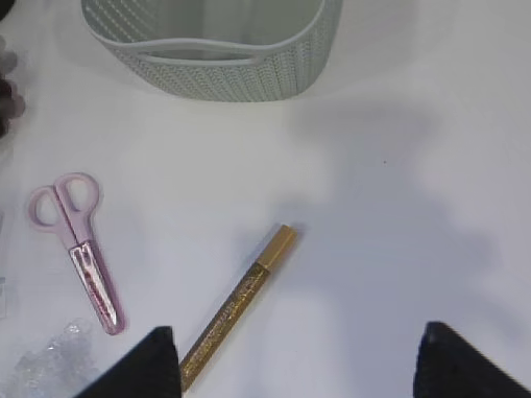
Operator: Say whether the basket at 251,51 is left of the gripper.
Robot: yes
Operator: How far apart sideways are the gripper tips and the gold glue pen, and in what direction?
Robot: 0.5 centimeters left
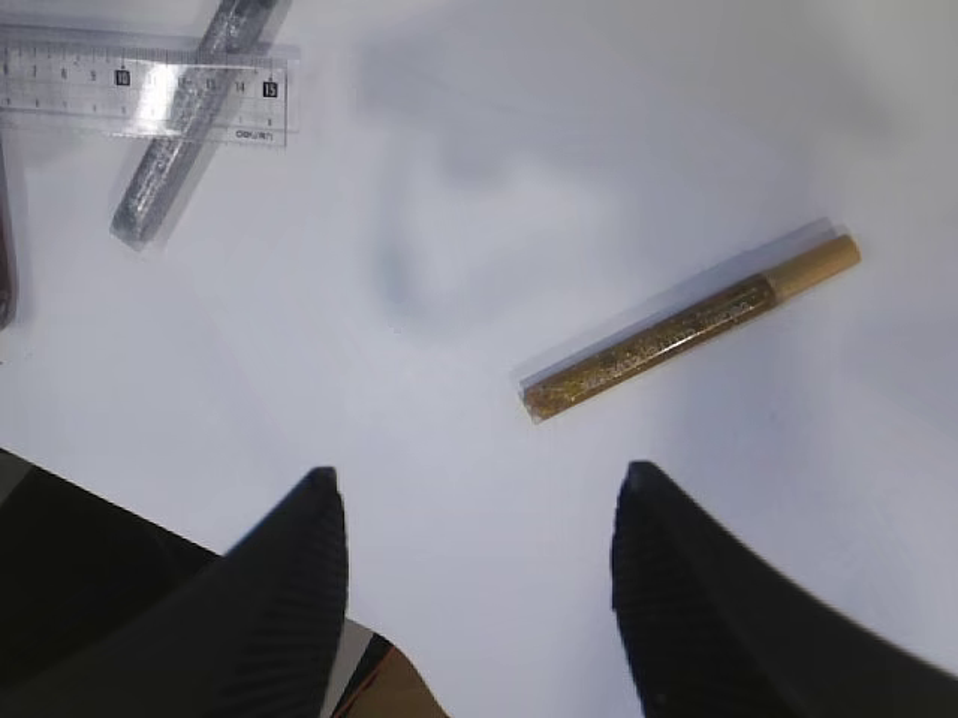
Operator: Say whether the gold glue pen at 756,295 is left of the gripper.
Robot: no
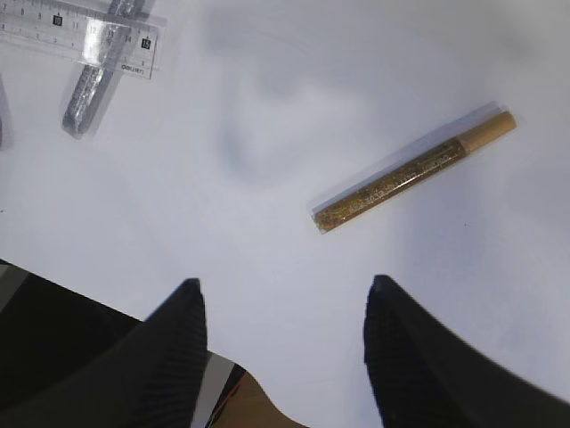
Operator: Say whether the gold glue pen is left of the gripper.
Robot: no
